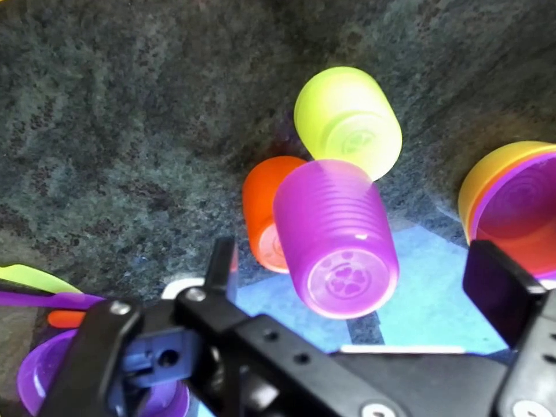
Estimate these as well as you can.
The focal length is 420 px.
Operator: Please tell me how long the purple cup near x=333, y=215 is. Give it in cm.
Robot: 10.1 centimetres
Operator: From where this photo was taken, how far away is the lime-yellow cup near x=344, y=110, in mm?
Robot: 277 millimetres
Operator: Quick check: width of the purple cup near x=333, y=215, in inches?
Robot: 2.4 inches
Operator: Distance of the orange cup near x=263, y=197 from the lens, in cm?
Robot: 32.8 centimetres
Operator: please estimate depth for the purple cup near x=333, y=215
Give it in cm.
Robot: 23.1 centimetres
